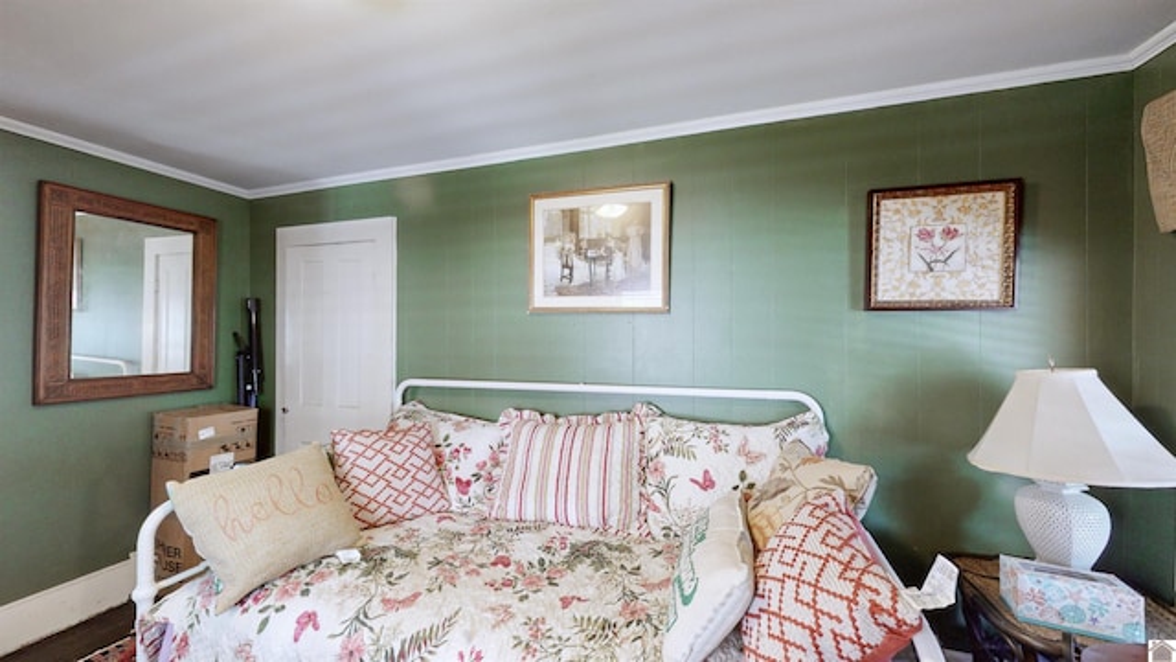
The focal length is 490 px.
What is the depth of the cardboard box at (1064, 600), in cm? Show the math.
Edges: (999, 588), (1145, 614)
Actual span ≈ 37.7 cm
Apparent span = √((1145 − 999)² + (614 − 588)²) = 148 px
Depth = focal length × actual span / apparent span = 490 × 37.7 / 148 = 124.8 cm
